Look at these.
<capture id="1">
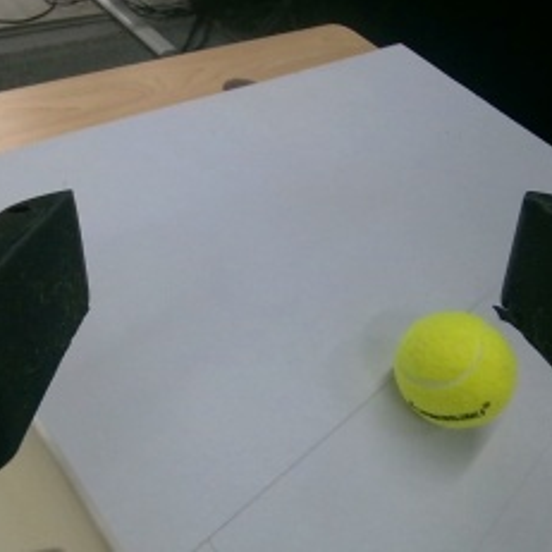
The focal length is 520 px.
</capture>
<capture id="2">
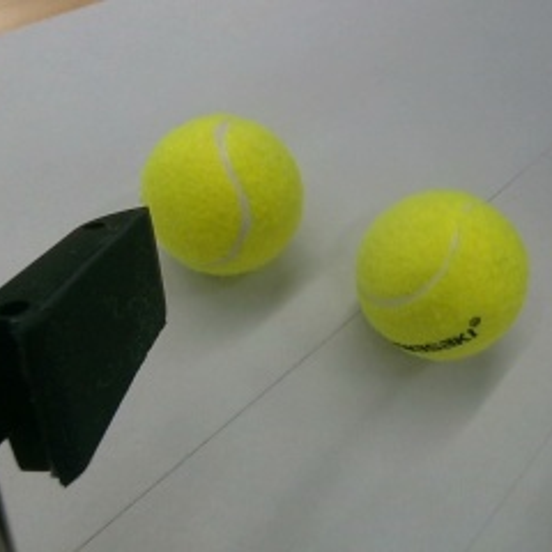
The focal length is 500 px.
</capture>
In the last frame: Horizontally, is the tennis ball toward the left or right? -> right
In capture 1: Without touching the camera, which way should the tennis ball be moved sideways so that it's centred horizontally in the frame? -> left
